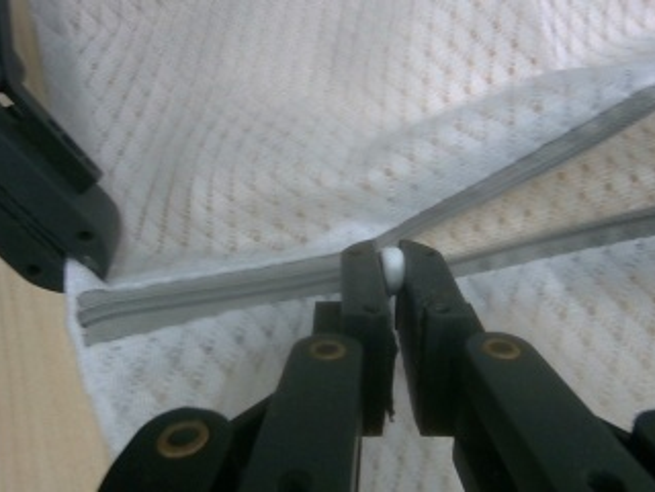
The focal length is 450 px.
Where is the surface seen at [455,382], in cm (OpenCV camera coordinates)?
(2.1, 2.2, 7.2)

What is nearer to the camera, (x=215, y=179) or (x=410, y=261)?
(x=410, y=261)

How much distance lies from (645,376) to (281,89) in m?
0.131

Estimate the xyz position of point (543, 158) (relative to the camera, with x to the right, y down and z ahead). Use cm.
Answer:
(5.9, -2.4, 11.8)

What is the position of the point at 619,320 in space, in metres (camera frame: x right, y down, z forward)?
(0.077, 0.020, 0.113)

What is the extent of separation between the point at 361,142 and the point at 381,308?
0.231 feet

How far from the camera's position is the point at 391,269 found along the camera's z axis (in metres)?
0.090

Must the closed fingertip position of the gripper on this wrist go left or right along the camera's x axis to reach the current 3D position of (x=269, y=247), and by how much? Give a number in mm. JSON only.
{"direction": "left", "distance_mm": 30}

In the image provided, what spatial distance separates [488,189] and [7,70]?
0.115 meters

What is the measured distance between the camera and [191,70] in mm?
145

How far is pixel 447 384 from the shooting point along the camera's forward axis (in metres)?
0.073

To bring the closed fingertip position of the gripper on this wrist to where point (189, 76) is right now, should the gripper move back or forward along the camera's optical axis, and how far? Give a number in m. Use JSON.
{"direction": "forward", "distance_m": 0.033}

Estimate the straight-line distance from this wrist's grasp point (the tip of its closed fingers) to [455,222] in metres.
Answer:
0.027

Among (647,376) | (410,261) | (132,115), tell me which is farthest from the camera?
(132,115)

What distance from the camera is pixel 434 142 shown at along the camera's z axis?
0.415ft

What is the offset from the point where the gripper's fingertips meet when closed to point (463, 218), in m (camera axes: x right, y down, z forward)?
(0.025, -0.014, 0.011)

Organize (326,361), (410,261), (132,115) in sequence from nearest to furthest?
(326,361) < (410,261) < (132,115)

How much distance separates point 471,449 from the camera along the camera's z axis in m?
0.066

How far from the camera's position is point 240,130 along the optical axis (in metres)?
0.139

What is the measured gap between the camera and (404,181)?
12.2cm

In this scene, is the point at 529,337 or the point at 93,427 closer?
the point at 529,337

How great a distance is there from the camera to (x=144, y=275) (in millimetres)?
125

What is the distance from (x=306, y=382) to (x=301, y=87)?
0.104 m

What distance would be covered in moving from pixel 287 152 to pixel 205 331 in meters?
0.064

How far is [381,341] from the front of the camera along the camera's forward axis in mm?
74

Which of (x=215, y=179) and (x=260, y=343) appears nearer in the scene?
(x=260, y=343)

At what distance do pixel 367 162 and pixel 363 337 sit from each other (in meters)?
0.068
